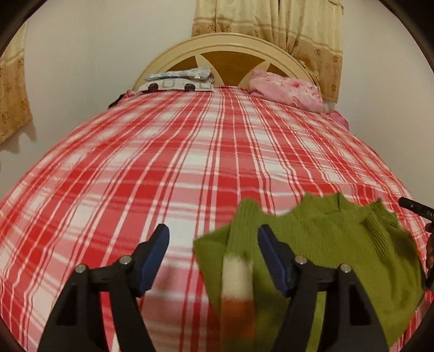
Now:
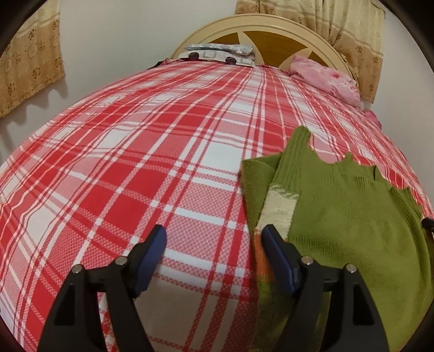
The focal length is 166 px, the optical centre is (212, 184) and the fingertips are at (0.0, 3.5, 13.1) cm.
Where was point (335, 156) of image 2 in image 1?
[294, 197]
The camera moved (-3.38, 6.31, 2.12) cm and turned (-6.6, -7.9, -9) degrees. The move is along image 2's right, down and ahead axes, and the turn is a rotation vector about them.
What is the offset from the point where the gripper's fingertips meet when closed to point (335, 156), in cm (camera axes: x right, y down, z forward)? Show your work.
Match in image 1: (294, 197)
Lens distortion: too large to triangulate
Depth: about 21.4 cm
Right of the camera: about 20.3 cm
Down from the camera: about -4.6 cm
Offset = (right, down, depth) - fingertips = (20.3, -4.6, 21.4) - (0.0, 3.5, 13.1) = (20.3, -8.1, 8.3) cm
Between the fingers? no
